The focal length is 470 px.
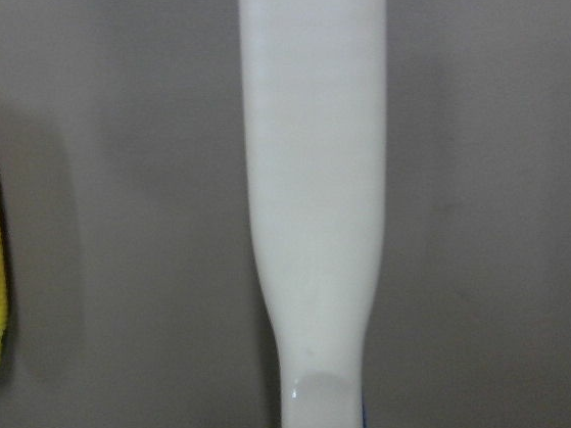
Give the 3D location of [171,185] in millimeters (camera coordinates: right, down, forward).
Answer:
(-73, -18, 302)

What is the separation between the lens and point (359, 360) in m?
0.126

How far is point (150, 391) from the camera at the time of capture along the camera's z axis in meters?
0.323

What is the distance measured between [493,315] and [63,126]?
0.299 meters

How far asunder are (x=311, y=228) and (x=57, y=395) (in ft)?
0.963

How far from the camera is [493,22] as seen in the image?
0.905 ft

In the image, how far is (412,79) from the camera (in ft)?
0.931

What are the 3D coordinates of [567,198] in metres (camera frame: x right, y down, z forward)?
(0.171, -0.009, 0.289)

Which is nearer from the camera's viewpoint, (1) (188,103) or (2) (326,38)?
(2) (326,38)

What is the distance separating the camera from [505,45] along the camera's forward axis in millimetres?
277

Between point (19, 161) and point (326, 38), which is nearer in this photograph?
point (326, 38)

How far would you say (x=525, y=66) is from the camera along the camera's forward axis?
279 millimetres

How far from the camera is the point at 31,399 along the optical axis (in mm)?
329

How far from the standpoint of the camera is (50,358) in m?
0.323

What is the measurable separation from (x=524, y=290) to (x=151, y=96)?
0.263 m

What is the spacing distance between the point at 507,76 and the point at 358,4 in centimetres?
20.4

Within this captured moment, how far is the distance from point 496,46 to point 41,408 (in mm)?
380

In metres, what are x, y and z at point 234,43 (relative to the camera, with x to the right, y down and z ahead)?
(-0.031, -0.104, 0.286)

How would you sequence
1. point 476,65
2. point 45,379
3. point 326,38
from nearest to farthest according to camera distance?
1. point 326,38
2. point 476,65
3. point 45,379

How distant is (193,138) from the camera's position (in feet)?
0.972

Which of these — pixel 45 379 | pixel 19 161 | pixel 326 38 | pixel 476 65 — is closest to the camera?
pixel 326 38

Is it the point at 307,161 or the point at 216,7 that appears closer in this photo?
the point at 307,161

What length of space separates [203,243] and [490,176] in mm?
184
